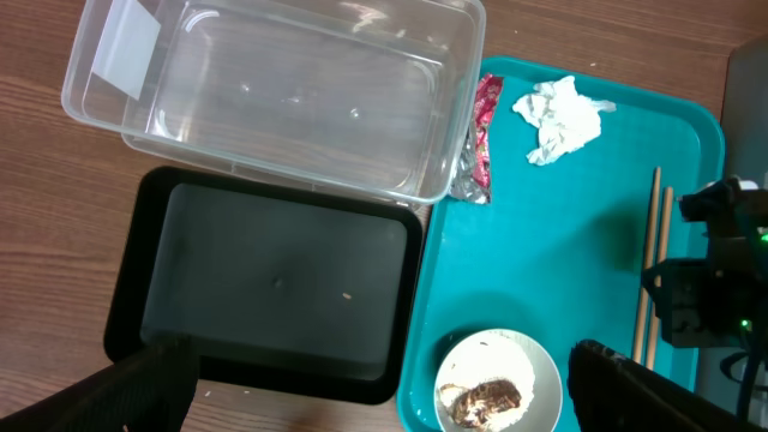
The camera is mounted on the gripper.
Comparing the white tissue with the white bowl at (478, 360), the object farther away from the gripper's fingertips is the white tissue.
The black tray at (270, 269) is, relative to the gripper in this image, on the left.
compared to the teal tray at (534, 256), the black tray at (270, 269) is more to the left in this shot.
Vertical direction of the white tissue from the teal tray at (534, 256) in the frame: up
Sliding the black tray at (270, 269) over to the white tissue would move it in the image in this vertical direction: up.
